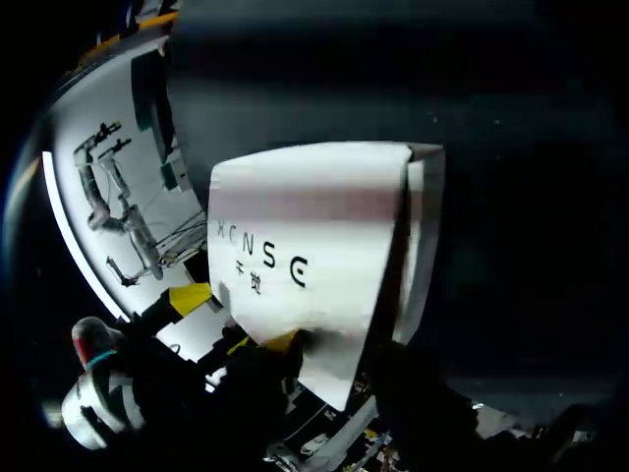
Relative to the camera, pixel 331,111 sits at a depth of 10.6cm.
Relative to the camera, pixel 247,150 sits at a depth of 19.7cm.
Relative to the camera, pixel 290,105 sits at a depth of 12.3cm.
Relative to the camera, pixel 201,132 sits at a depth of 26.6cm.
Relative to the camera, pixel 275,271 sits at a depth of 10.7cm.
